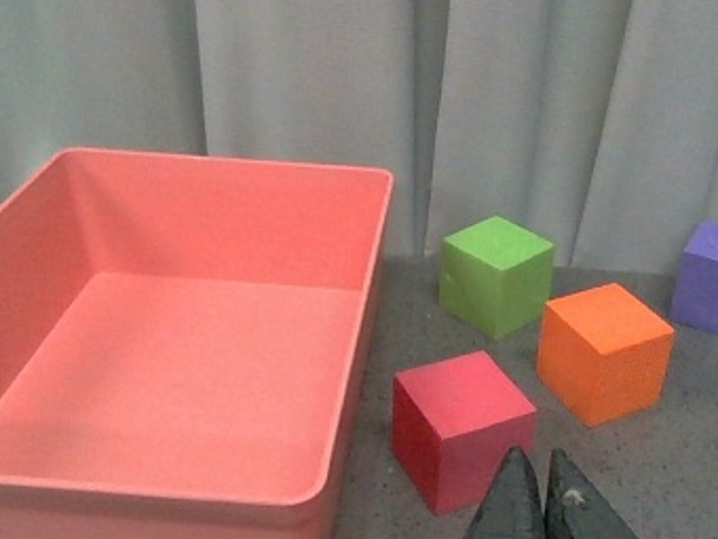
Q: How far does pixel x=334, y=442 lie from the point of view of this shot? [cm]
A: Approximately 37.2 centimetres.
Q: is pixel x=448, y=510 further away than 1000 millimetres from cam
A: No.
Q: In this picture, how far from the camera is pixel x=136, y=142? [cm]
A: Approximately 72.2 centimetres.
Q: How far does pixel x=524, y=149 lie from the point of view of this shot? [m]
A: Approximately 0.669 metres.
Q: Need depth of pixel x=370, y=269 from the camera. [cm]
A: Approximately 49.2 centimetres.
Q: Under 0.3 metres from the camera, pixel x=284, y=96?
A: No.
